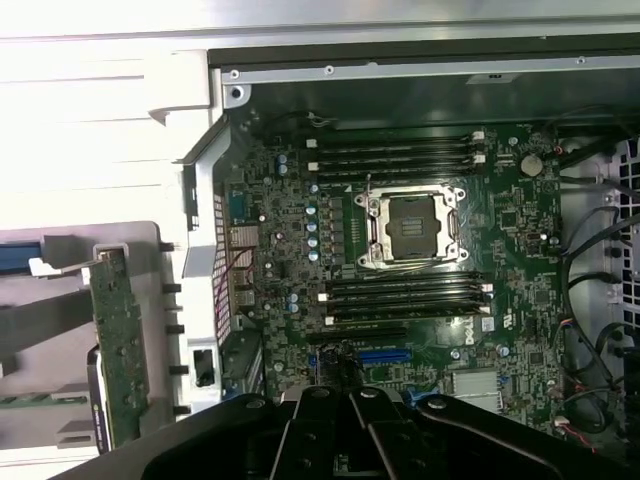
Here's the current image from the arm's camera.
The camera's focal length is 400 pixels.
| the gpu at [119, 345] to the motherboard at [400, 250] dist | 25.2 centimeters |
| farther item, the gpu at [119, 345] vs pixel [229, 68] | the gpu at [119, 345] |
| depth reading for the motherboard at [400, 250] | 36.0 centimeters |
